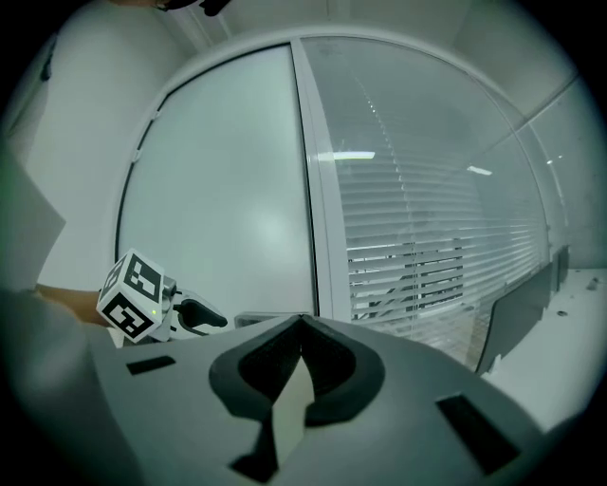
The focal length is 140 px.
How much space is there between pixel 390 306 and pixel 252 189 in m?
0.376

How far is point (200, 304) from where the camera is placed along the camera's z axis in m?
0.200

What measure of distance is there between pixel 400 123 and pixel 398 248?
0.324m

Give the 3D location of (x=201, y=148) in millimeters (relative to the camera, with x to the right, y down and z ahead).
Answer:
(-316, -295, 342)

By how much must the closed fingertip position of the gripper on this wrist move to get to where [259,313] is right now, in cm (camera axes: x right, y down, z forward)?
(-8.4, 9.4, 16.8)

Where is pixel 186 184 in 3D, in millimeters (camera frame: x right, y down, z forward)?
(-342, -172, 334)

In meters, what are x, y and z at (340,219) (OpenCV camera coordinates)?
(0.067, -0.043, 0.253)

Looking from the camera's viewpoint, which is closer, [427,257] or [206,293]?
[427,257]

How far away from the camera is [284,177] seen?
296 millimetres

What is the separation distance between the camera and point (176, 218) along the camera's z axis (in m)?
0.327

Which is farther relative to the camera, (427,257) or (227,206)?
(227,206)

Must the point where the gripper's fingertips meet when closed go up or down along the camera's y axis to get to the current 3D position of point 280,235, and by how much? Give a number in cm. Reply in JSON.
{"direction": "up", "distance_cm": 6.8}

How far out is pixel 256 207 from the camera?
0.297 m

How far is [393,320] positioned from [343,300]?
0.115m

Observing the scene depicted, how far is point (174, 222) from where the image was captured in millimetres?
327

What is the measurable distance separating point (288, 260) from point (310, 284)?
6.2cm

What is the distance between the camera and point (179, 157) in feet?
1.162

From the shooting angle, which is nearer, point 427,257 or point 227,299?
point 427,257

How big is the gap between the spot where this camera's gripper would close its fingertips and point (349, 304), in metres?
0.166

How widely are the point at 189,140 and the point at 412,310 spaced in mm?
799

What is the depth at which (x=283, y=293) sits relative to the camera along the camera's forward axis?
0.274 meters

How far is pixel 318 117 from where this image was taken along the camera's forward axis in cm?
27.7

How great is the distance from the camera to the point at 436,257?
0.233 metres

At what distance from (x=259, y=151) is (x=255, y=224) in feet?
0.619

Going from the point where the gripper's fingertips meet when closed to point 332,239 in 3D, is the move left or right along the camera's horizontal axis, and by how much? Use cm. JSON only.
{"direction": "right", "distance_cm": 5.9}
